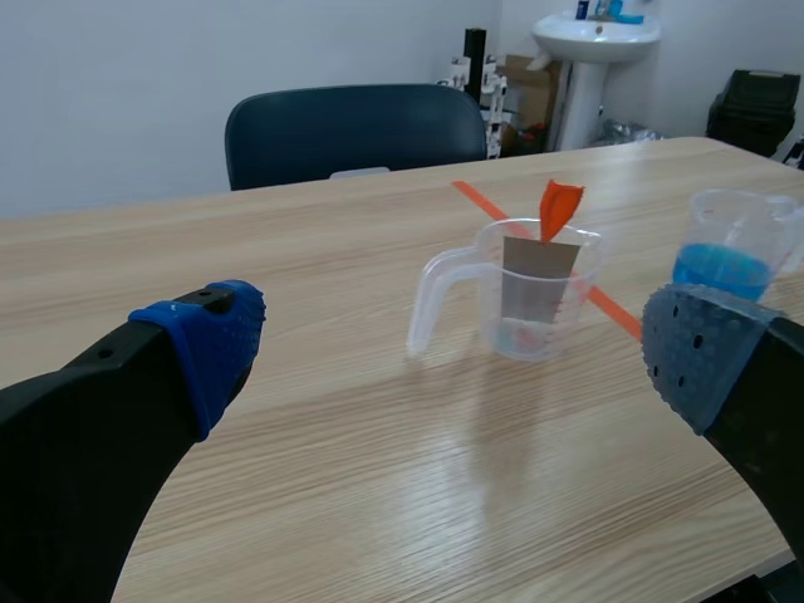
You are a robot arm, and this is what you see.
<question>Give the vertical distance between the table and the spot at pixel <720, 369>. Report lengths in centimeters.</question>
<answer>19.5</answer>
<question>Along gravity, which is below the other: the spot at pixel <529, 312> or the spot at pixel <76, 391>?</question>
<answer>spot at pixel <529, 312></answer>
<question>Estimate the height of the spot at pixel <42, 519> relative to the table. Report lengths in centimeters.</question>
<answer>19.3</answer>
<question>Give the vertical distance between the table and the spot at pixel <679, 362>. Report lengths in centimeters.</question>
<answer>18.9</answer>
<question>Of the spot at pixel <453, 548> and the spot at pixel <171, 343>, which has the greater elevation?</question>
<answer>spot at pixel <171, 343></answer>
